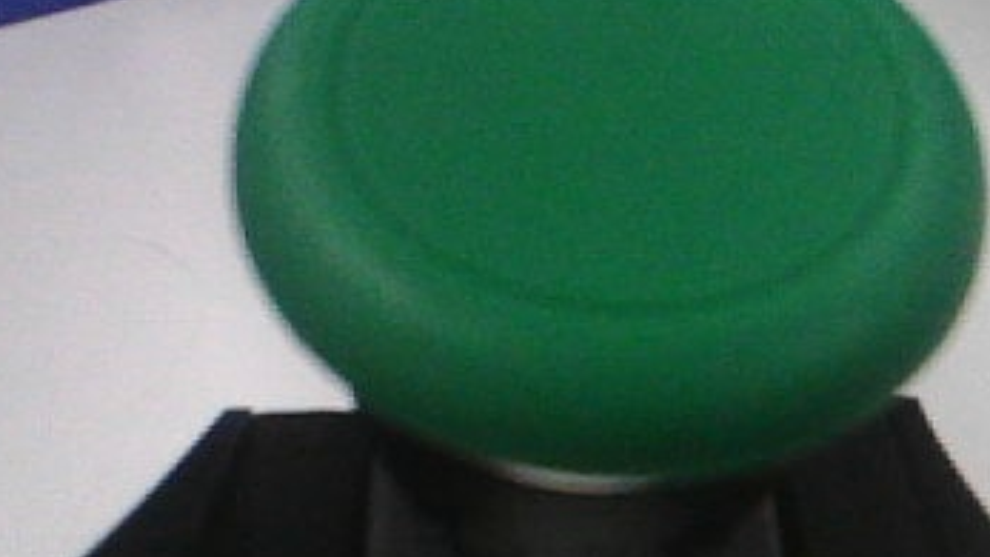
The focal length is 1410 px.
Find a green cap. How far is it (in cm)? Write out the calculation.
Pixel: (606, 175)
Endpoints: (235, 184), (985, 184)
Apparent size = 985 - 235 = 750 px
True size ~ 4.1 cm
Depth = focal length * true size / apparent size = 1410 * 4.1 / 750 = 7.7 cm
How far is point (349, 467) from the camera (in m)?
0.101
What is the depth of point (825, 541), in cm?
9.0
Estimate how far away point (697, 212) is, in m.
0.074
